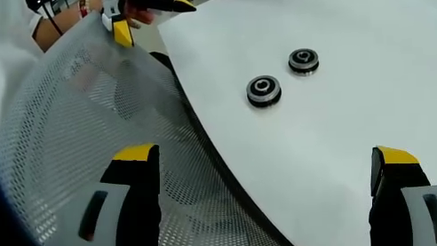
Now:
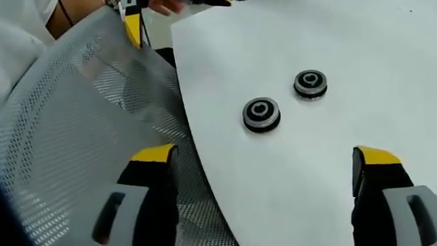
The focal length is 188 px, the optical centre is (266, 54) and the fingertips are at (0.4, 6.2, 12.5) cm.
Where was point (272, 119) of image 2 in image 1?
[274, 94]
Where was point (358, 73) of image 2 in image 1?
[344, 49]
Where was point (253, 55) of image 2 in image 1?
[245, 42]
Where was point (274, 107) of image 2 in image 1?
[275, 83]
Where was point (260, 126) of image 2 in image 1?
[264, 100]
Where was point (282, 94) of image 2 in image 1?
[279, 71]
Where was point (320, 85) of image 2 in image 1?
[312, 61]
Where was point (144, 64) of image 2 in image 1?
[135, 63]
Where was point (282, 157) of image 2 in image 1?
[286, 131]
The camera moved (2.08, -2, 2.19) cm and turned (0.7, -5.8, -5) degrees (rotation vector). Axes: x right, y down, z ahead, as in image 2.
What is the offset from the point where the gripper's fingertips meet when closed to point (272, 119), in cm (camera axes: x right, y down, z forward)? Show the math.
Same point in image 1: (274, 94)
Lens distortion: too large to triangulate
Estimated depth ≈ 19.5 cm
Right of the camera ≈ 0.6 cm
Down from the camera ≈ 7.1 cm
From the fingertips = (right, down, depth) - fingertips = (0.6, 7.1, 19.5) - (0.4, 6.2, 12.5) = (0.2, 0.9, 7.0) cm
Between the fingers? no
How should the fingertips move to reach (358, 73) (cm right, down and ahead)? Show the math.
Same point in image 1: (344, 49)
Lens distortion: too large to triangulate
Estimated depth ≈ 25.5 cm
Right of the camera ≈ 13.7 cm
Down from the camera ≈ 2.9 cm
From the fingertips = (right, down, depth) - fingertips = (13.7, 2.9, 25.5) - (0.4, 6.2, 12.5) = (13.3, -3.3, 13.0) cm
Between the fingers? no
